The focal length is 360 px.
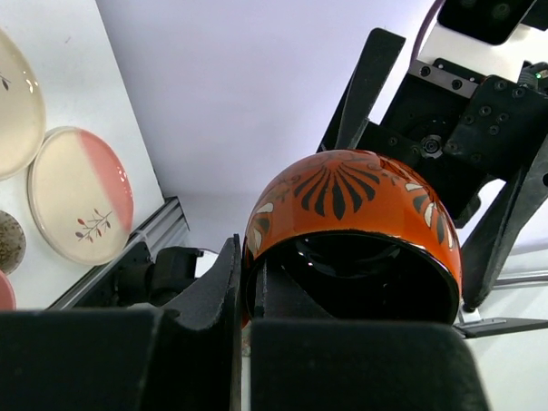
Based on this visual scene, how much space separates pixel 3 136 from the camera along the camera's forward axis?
1.371ft

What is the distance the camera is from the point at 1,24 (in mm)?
447

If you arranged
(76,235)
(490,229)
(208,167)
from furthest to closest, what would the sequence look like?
(208,167)
(76,235)
(490,229)

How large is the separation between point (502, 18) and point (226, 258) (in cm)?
20.5

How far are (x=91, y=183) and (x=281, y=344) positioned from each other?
1.967ft

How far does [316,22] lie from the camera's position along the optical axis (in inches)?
25.88

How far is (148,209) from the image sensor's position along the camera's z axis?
0.719m

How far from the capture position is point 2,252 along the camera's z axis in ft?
1.271

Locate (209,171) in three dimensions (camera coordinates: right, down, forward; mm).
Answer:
(-148, -76, 806)

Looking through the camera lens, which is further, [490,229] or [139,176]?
[139,176]

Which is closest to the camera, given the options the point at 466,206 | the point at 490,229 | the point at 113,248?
the point at 490,229

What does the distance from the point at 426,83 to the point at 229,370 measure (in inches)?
8.51

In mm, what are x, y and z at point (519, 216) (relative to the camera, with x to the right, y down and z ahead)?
(119, 5, 172)

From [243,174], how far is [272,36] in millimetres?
289

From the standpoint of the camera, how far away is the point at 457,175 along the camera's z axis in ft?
0.741

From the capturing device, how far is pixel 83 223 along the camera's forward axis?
20.69 inches

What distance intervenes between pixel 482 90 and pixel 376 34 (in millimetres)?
69

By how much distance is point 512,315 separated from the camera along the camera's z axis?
0.880 m

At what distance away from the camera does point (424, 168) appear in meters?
0.232

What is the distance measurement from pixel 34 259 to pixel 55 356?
50.2 cm

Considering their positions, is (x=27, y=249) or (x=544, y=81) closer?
(x=544, y=81)

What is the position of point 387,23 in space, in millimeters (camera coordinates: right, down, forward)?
(207, -332, 642)
